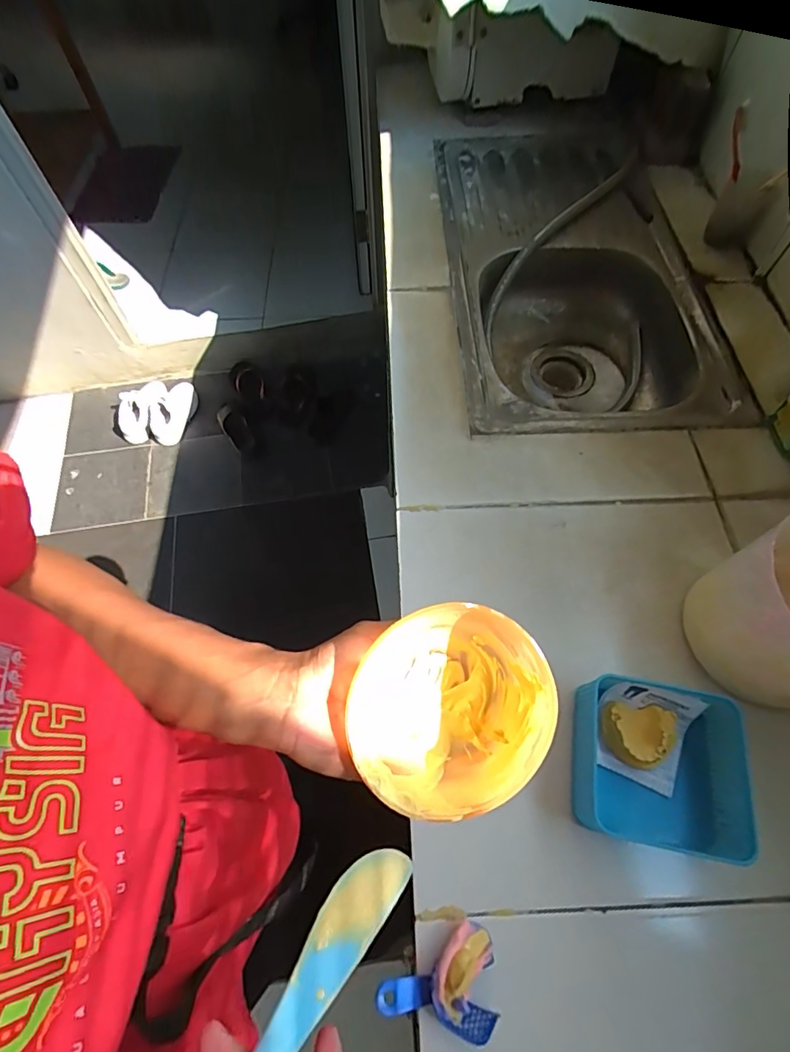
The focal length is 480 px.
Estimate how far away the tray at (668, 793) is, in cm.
44.2
